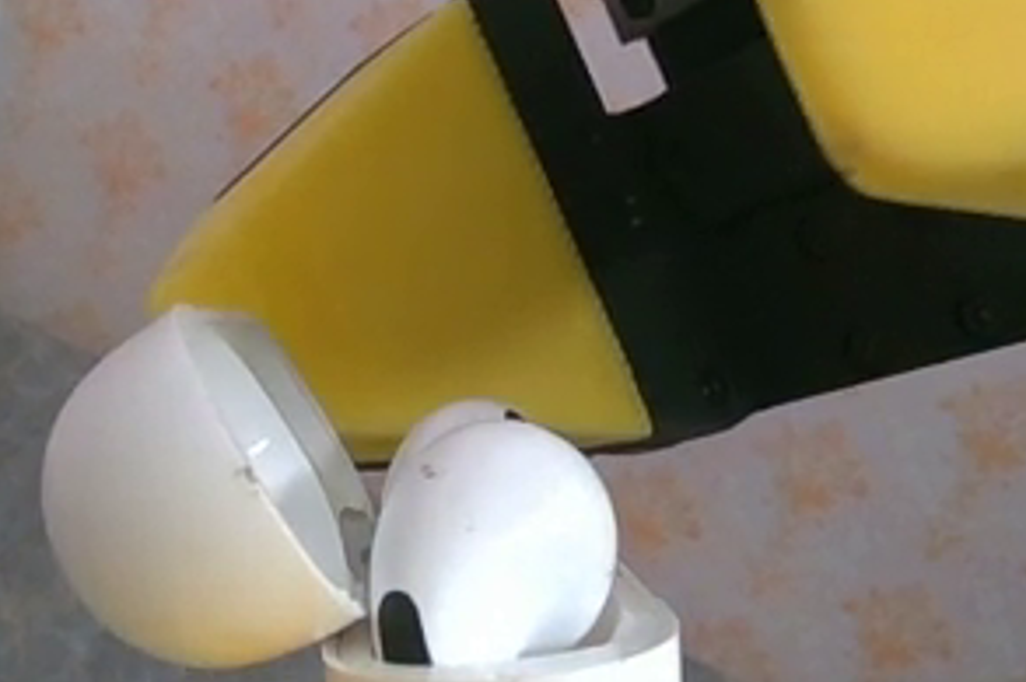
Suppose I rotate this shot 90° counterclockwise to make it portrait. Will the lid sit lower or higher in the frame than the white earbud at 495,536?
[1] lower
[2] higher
1
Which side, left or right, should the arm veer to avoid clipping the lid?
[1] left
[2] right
2
